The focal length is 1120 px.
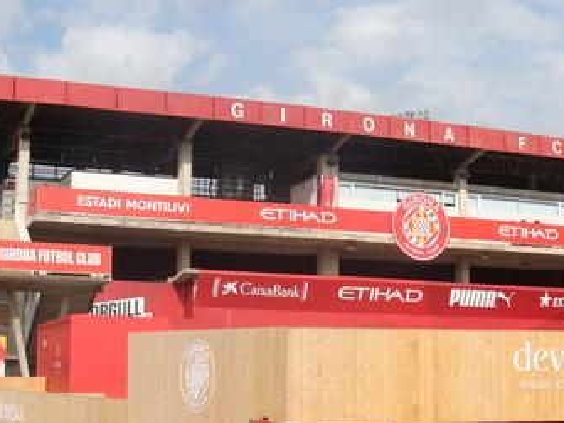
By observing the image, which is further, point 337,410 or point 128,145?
point 128,145

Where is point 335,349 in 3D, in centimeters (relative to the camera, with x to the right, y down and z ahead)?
(68, 174, 1404)

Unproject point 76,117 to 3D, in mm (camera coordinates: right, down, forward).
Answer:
(-8914, -4088, 48135)

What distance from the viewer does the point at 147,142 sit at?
2091 inches

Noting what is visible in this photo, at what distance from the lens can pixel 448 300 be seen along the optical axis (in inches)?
960

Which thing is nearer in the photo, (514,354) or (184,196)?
(514,354)

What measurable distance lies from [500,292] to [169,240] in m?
26.1

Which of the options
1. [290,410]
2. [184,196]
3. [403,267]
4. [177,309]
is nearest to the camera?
[290,410]

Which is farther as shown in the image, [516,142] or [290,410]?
[516,142]

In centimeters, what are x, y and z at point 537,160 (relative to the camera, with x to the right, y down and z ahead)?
(1302, -256, 5750)

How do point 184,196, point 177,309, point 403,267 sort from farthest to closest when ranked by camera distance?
point 403,267
point 184,196
point 177,309

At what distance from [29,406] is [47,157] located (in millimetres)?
32171

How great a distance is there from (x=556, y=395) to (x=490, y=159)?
4244cm

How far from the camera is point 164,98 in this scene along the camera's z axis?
1829 inches

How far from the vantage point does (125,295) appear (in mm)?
39376

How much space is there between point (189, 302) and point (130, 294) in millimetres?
17901

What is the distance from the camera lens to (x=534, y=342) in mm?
15477

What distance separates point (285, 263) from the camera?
55139mm

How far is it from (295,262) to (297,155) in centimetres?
532

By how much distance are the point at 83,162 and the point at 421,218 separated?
1239 inches

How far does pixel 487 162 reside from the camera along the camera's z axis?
5770cm

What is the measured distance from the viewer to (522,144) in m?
54.1

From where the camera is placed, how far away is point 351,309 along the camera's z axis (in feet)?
76.4
